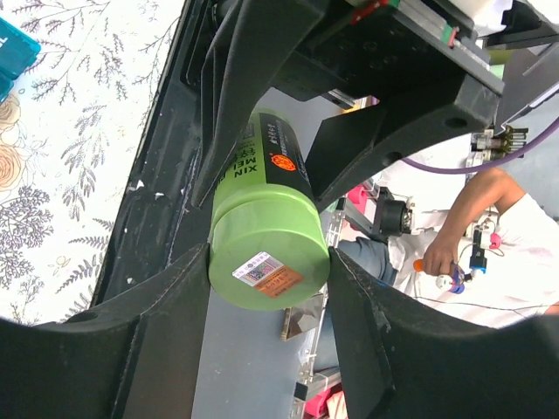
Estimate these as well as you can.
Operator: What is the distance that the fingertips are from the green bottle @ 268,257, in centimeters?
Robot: 1.9 cm.
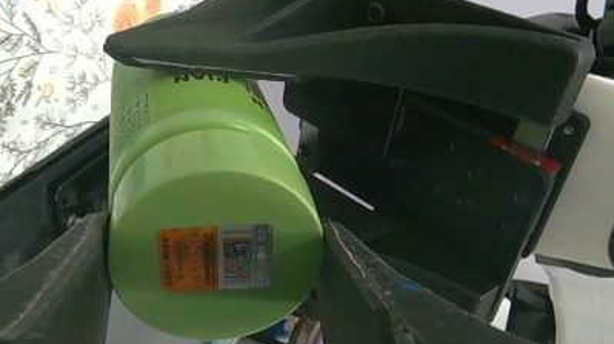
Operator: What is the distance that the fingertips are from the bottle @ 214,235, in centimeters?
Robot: 1.8 cm.
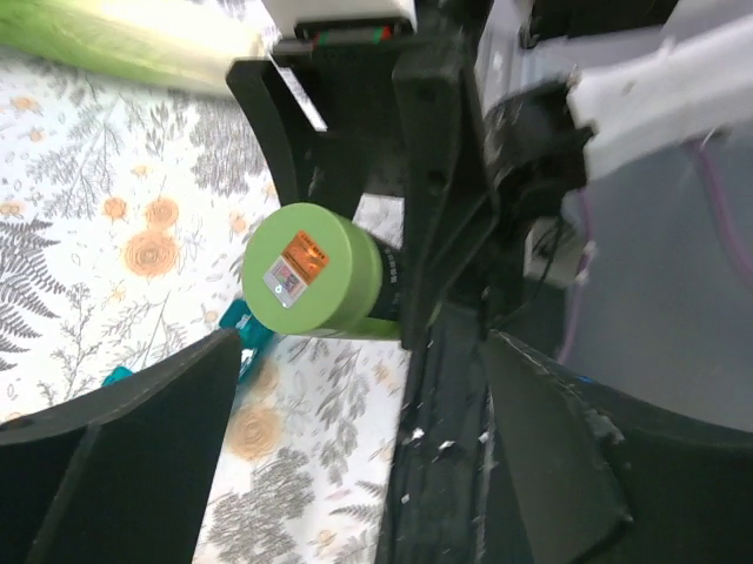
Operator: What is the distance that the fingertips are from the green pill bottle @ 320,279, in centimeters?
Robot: 2.9 cm.
